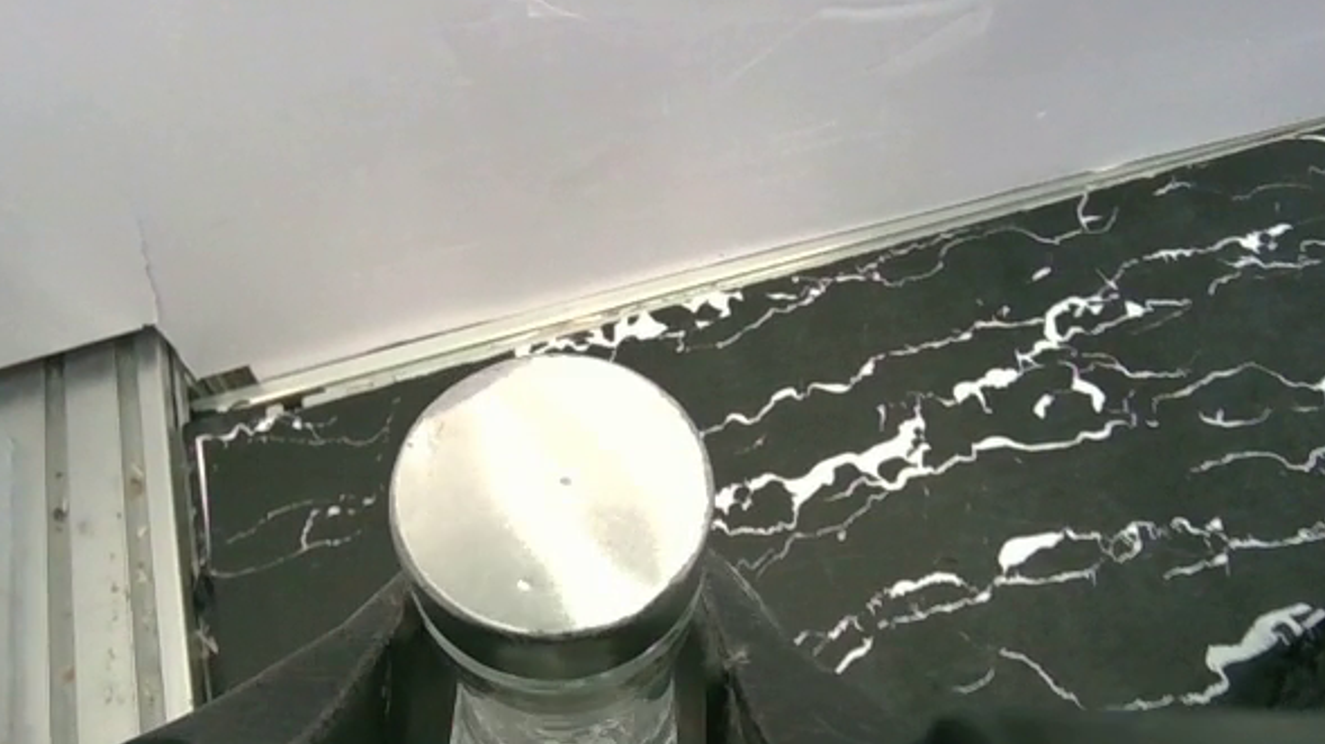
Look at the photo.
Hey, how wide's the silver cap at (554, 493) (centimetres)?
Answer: About 3 centimetres across.
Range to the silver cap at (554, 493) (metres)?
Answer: Around 0.10 metres.
